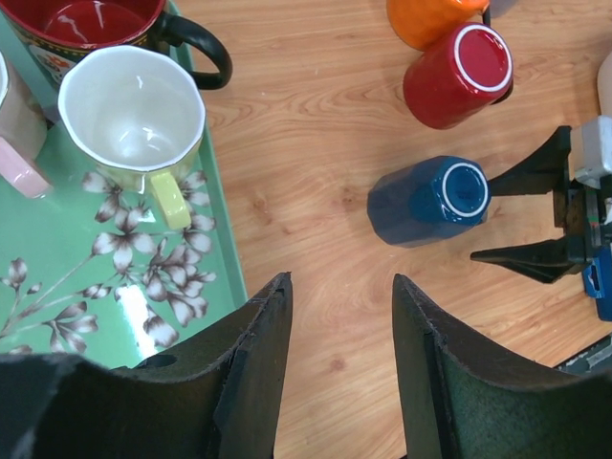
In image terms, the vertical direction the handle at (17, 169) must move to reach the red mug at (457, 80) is up.
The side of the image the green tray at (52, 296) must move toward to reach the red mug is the right.
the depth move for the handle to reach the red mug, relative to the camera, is farther
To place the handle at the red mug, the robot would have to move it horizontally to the right in the image.
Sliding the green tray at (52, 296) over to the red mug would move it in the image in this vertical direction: up.
